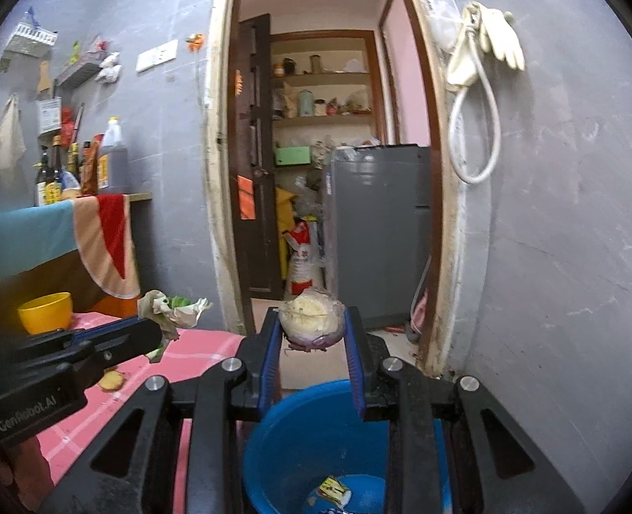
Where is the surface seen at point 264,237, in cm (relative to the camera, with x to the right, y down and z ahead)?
(-31.2, -11.8, 152.2)

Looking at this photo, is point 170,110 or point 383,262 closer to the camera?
point 170,110

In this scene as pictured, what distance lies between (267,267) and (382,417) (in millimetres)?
1543

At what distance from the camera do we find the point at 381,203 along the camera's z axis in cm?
102.8

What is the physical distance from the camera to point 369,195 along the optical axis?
40.10 inches

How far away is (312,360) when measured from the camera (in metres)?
1.025

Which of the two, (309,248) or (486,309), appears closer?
(486,309)

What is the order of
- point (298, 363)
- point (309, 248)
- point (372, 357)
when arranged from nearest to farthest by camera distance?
point (372, 357) → point (298, 363) → point (309, 248)

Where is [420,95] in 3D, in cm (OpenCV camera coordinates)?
(55.8, -84.2, 107.3)

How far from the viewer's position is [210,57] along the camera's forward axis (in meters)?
0.559

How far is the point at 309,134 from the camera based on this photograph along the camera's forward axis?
71.42 inches

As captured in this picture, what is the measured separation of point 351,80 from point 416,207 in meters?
1.359

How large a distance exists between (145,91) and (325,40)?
166.0 centimetres

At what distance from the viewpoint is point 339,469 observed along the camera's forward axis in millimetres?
375

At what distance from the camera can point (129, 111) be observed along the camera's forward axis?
1.931ft

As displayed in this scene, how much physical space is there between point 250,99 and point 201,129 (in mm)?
915

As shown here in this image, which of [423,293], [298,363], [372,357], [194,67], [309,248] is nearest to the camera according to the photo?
[372,357]

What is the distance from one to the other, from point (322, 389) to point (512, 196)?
65.2cm

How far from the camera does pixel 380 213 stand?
103.8 centimetres

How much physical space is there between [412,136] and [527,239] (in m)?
1.100

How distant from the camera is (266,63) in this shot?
1.260 metres

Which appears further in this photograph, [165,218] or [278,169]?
[278,169]

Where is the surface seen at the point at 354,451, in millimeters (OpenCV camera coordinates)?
(72, 353, 363)
